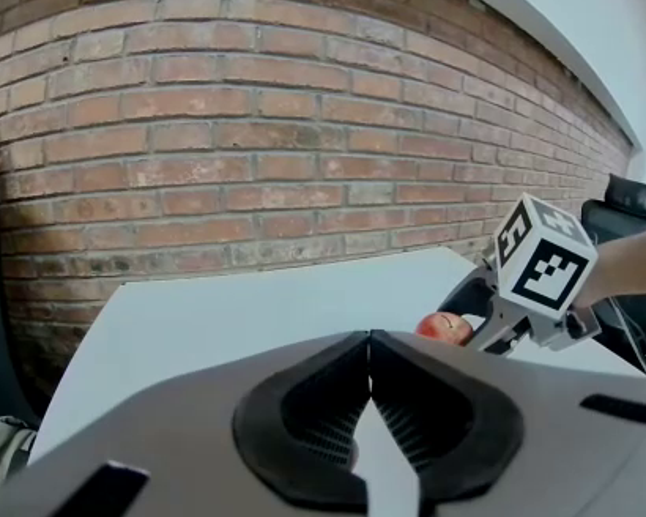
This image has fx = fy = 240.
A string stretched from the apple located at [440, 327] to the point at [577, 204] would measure one hundred forty-five centimetres.
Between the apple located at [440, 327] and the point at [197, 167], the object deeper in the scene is the point at [197, 167].
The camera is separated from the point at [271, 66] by thirty-five centimetres.
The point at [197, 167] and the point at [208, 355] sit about thirty-one centimetres from each other.
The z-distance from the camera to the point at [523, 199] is sixteen centimetres.
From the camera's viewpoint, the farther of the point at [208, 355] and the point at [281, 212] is the point at [281, 212].
